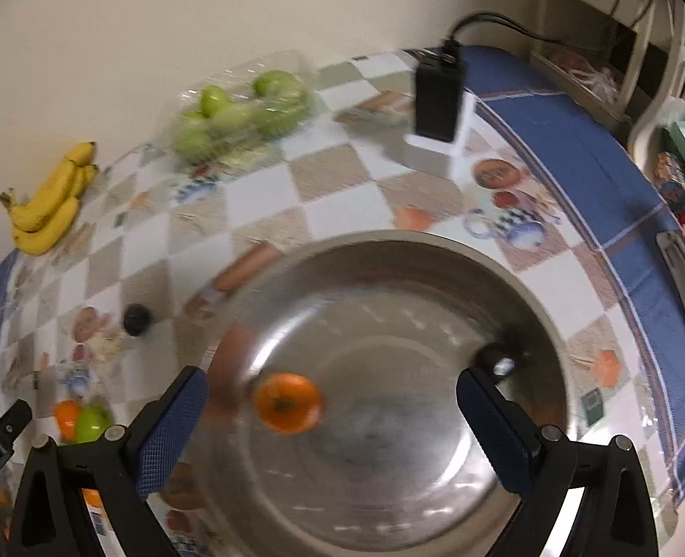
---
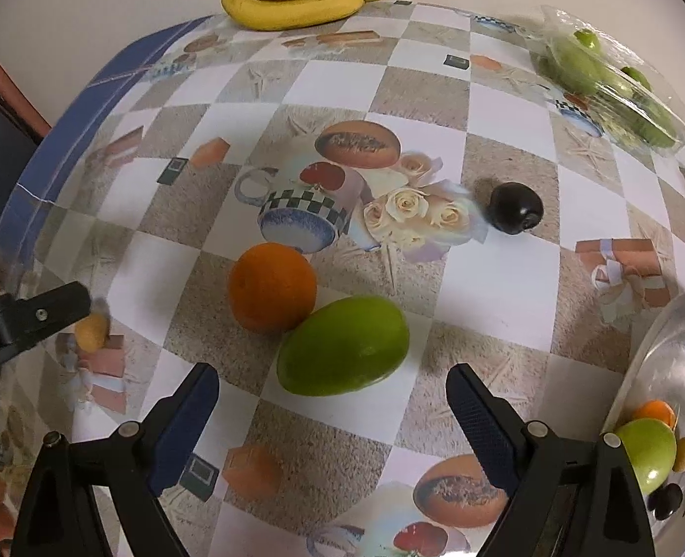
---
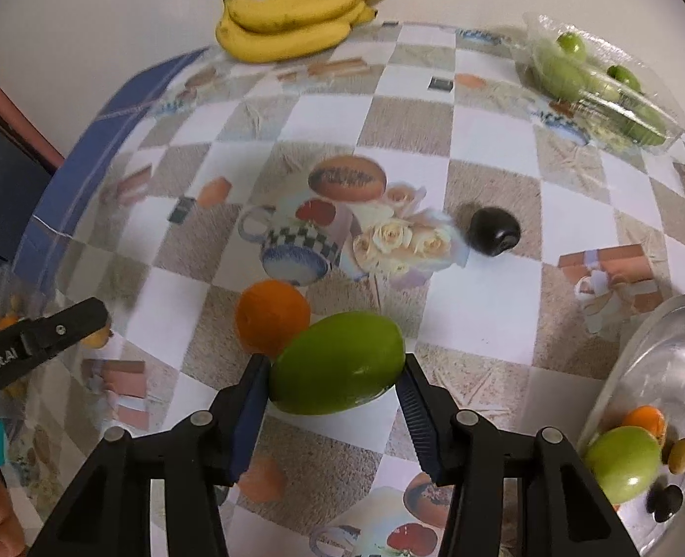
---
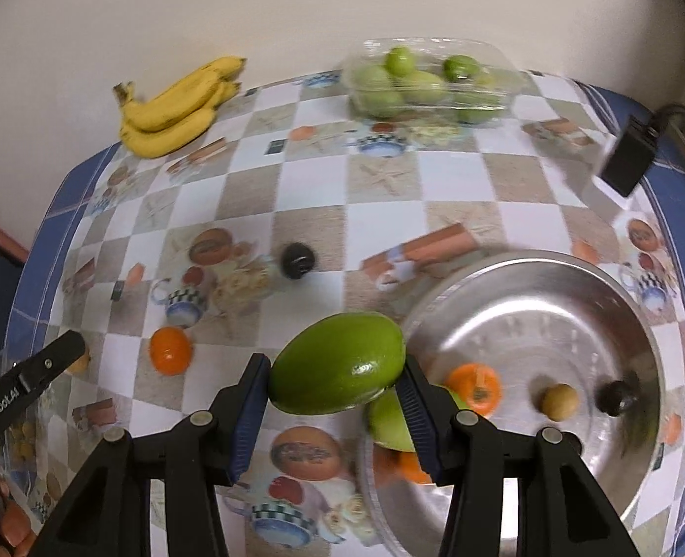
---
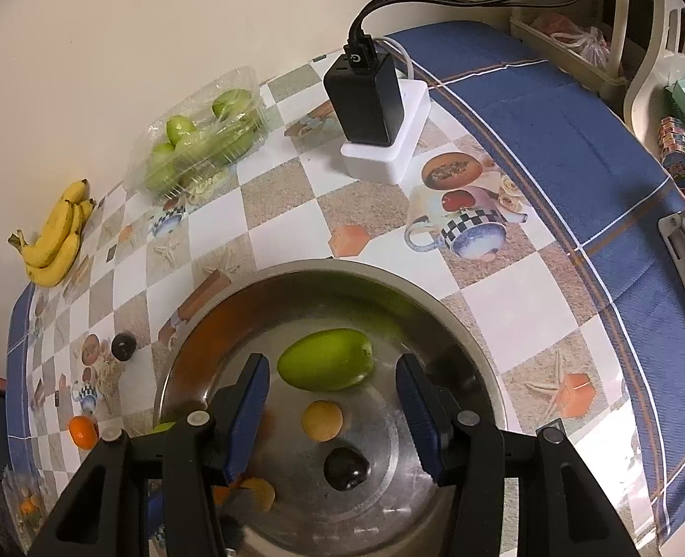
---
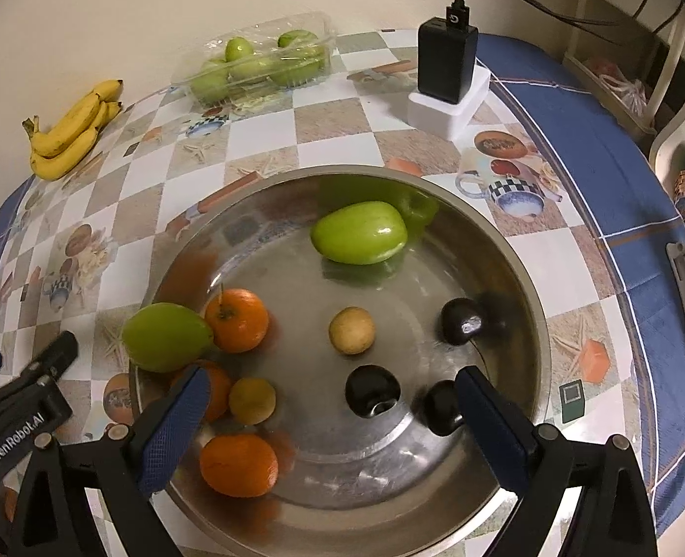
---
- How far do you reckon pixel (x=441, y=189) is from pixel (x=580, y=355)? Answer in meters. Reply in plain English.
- The estimated distance from pixel (x=580, y=355) to pixel (x=441, y=189) is 0.142 metres.
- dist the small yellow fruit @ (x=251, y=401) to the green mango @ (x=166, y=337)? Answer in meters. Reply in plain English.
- The small yellow fruit @ (x=251, y=401) and the green mango @ (x=166, y=337) are 0.055 metres apart.
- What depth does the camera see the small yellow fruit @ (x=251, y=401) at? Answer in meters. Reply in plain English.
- The depth of the small yellow fruit @ (x=251, y=401) is 0.144 metres.
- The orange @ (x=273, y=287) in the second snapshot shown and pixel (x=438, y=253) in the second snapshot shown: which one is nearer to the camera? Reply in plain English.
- For the orange @ (x=273, y=287) in the second snapshot shown versus pixel (x=438, y=253) in the second snapshot shown, closer to the camera is the orange @ (x=273, y=287) in the second snapshot shown.
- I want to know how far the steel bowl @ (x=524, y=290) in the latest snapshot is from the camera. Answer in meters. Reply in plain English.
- The steel bowl @ (x=524, y=290) in the latest snapshot lies at roughly 0.138 metres from the camera.
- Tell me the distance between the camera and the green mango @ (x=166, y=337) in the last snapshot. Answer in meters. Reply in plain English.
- The camera sees the green mango @ (x=166, y=337) in the last snapshot at a depth of 0.130 metres.
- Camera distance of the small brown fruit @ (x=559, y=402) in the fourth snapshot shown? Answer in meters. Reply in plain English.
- Seen from the camera, the small brown fruit @ (x=559, y=402) in the fourth snapshot shown lies at a depth of 0.145 metres.
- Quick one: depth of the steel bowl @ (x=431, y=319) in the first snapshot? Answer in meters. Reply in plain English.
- The steel bowl @ (x=431, y=319) in the first snapshot lies at roughly 0.192 metres from the camera.
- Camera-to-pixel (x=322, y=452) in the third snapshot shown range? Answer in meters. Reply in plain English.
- Along the camera's viewing axis, pixel (x=322, y=452) in the third snapshot shown is 0.138 metres out.
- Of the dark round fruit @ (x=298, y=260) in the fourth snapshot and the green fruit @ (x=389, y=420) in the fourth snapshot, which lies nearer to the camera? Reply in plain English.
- Between the dark round fruit @ (x=298, y=260) in the fourth snapshot and the green fruit @ (x=389, y=420) in the fourth snapshot, the one closer to the camera is the green fruit.
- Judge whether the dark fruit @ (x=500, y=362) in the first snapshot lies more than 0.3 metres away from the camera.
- no
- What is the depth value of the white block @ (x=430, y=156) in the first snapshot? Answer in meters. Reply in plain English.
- The camera is separated from the white block @ (x=430, y=156) in the first snapshot by 0.232 metres.
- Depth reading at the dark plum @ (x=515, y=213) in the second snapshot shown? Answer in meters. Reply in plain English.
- Seen from the camera, the dark plum @ (x=515, y=213) in the second snapshot shown lies at a depth of 0.129 metres.
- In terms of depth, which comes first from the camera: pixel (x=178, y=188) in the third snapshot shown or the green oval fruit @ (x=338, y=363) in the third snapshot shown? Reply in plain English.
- Of pixel (x=178, y=188) in the third snapshot shown and the green oval fruit @ (x=338, y=363) in the third snapshot shown, nearest the camera position is the green oval fruit @ (x=338, y=363) in the third snapshot shown.
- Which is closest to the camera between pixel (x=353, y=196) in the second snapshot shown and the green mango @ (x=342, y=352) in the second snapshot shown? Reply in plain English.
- Measured from the camera, the closer of pixel (x=353, y=196) in the second snapshot shown and the green mango @ (x=342, y=352) in the second snapshot shown is the green mango @ (x=342, y=352) in the second snapshot shown.
